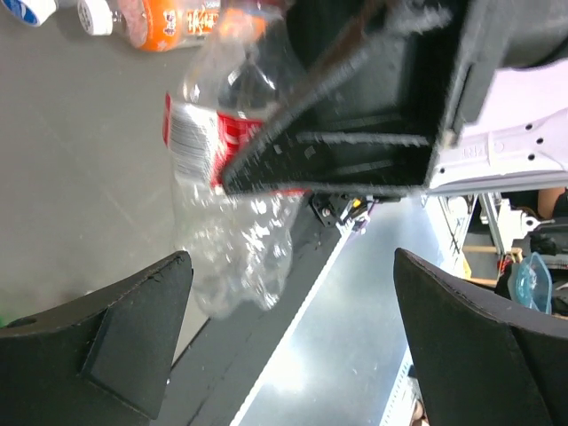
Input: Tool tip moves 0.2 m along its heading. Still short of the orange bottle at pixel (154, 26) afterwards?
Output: Yes.
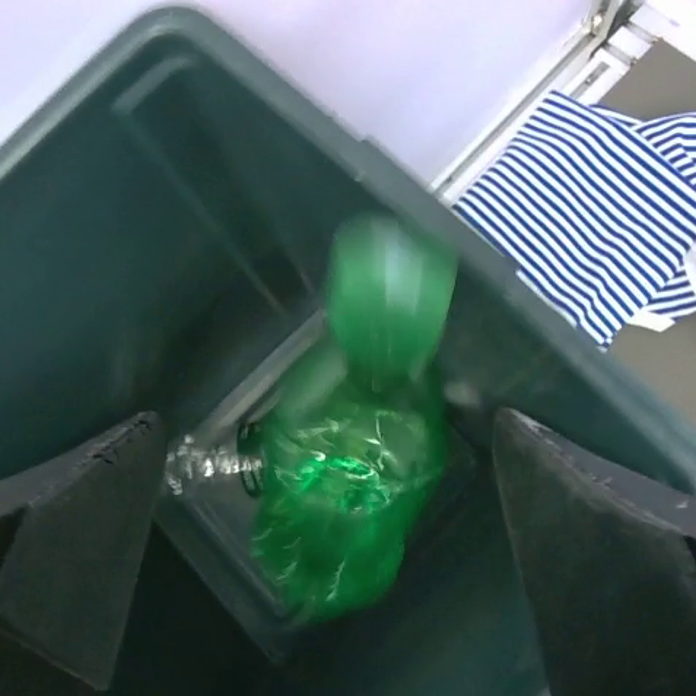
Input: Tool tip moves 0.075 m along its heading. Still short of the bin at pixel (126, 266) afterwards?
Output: Yes.
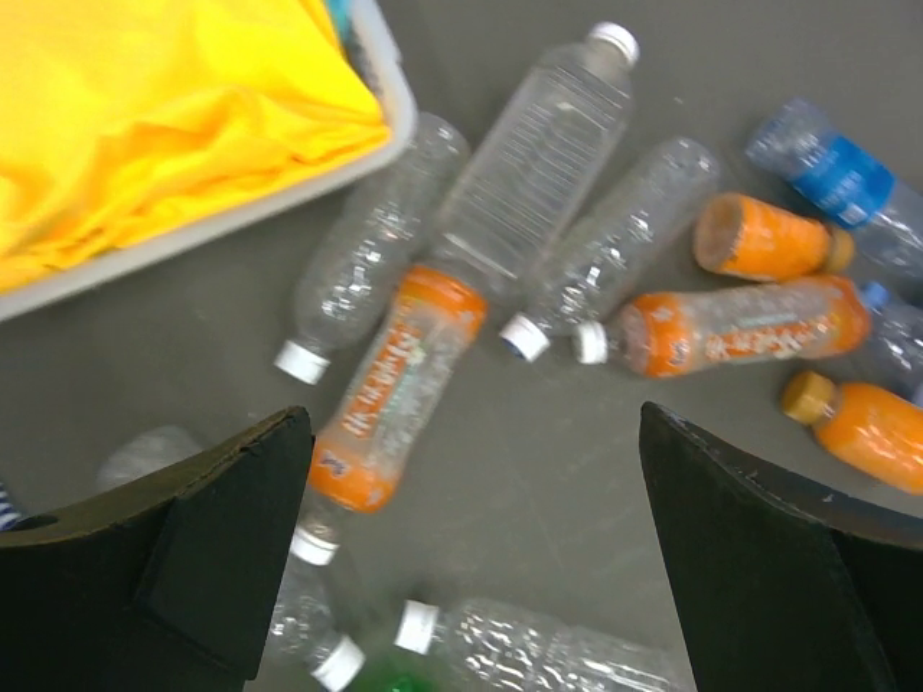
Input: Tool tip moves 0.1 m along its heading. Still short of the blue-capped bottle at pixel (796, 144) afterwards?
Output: Yes.
